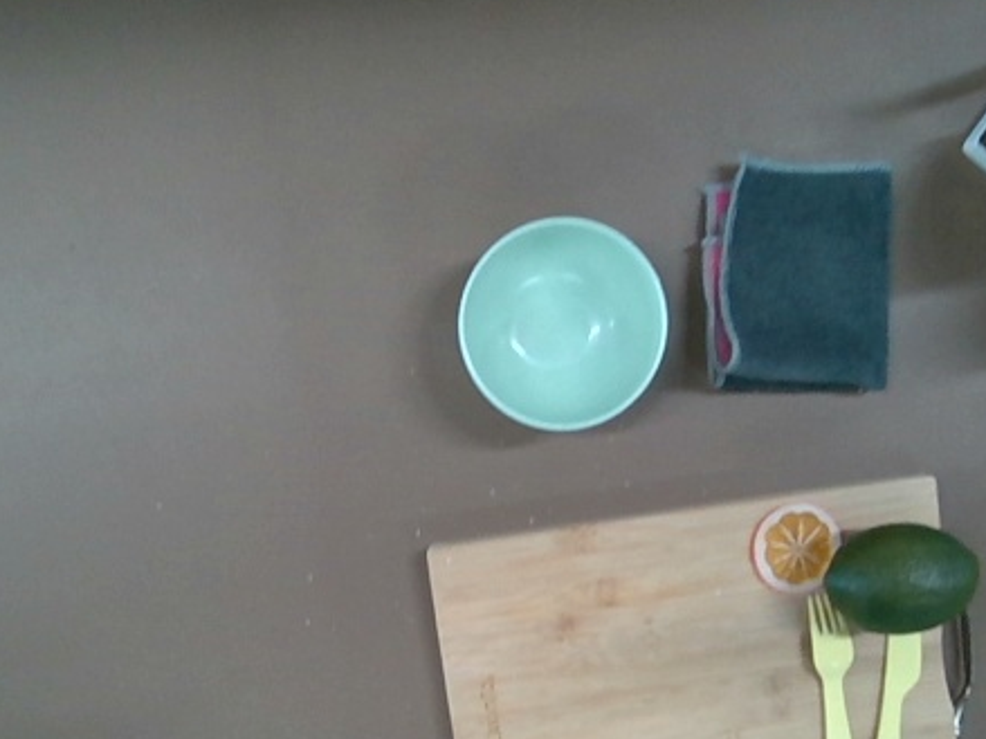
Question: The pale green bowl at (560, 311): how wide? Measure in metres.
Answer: 0.120m

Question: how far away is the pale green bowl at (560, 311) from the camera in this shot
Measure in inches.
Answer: 21.1in

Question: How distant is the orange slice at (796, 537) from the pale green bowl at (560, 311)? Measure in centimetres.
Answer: 20.8cm

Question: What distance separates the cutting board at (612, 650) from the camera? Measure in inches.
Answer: 22.0in

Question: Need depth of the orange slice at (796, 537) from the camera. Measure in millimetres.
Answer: 551mm

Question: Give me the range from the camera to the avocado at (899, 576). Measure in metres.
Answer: 0.501m

